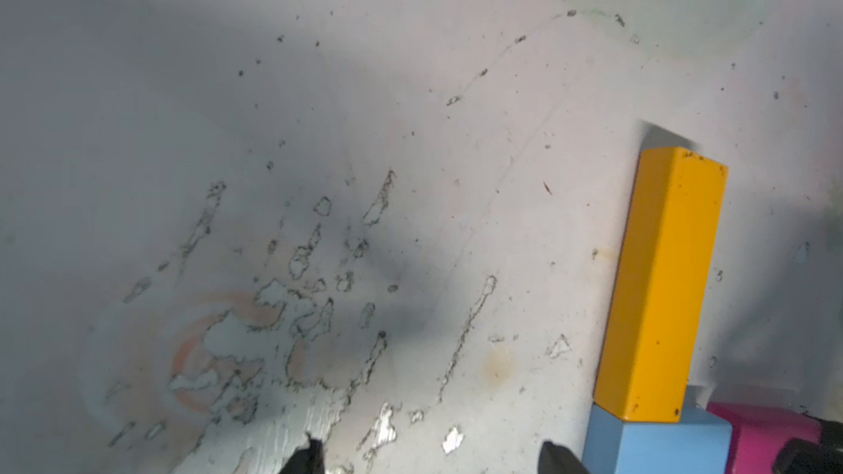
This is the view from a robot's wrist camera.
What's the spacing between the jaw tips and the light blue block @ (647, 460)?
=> About 9 centimeters.
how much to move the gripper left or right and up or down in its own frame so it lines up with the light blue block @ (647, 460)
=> Right by 8 centimeters, then down by 5 centimeters.
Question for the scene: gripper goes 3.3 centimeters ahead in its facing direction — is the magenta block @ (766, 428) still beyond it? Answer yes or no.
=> Yes.
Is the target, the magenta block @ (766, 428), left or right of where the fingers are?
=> Right.
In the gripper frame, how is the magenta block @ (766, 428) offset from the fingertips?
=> Right by 14 centimeters, then down by 6 centimeters, then forward by 5 centimeters.
